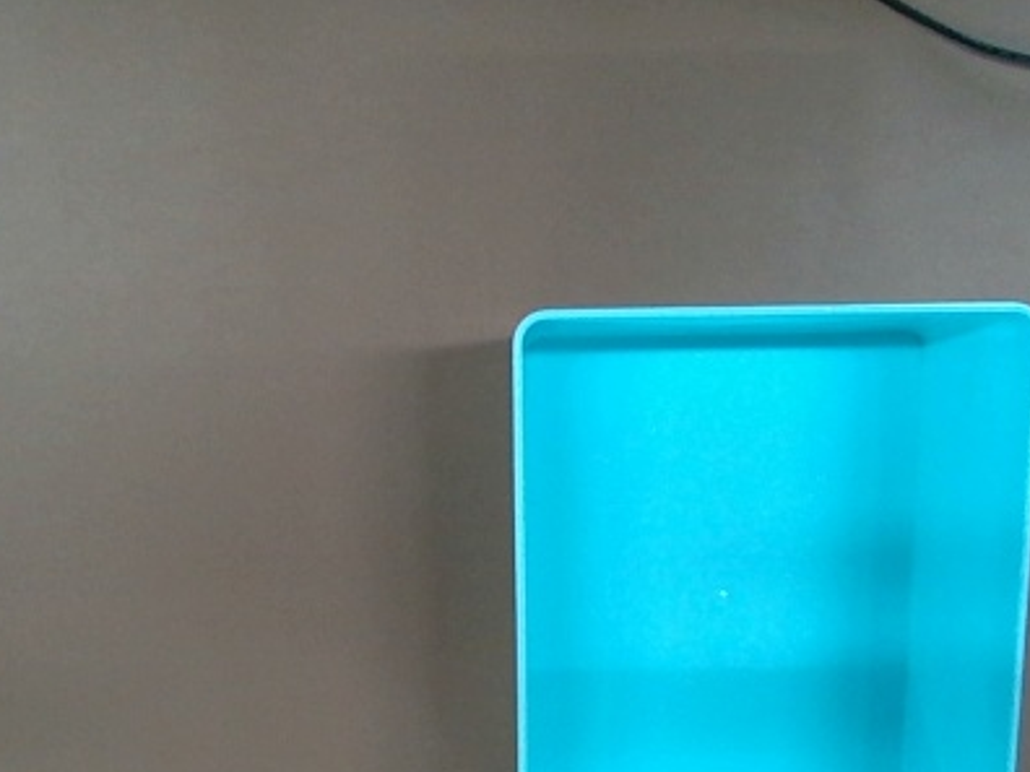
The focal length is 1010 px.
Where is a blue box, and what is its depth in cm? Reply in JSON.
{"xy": [779, 500], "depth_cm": 56.2}
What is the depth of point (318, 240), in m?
0.54
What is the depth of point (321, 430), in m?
0.56
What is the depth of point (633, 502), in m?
0.56
